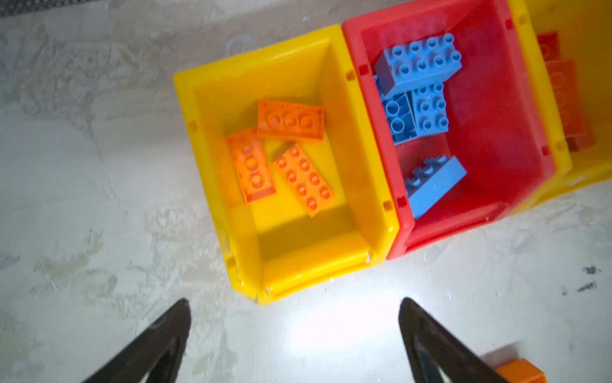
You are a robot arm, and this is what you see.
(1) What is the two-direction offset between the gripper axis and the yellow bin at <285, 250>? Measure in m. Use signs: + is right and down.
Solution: [-0.007, 0.068]
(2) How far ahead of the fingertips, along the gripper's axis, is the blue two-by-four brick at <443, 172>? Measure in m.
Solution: 0.116
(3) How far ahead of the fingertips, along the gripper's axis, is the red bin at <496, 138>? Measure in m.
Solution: 0.111
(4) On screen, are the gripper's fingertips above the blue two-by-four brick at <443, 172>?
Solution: no
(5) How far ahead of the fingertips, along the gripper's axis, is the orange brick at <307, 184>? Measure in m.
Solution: 0.128
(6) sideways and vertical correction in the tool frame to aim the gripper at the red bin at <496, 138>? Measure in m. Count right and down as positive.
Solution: [0.170, -0.039]
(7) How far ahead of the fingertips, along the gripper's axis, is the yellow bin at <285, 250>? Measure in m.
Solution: 0.108
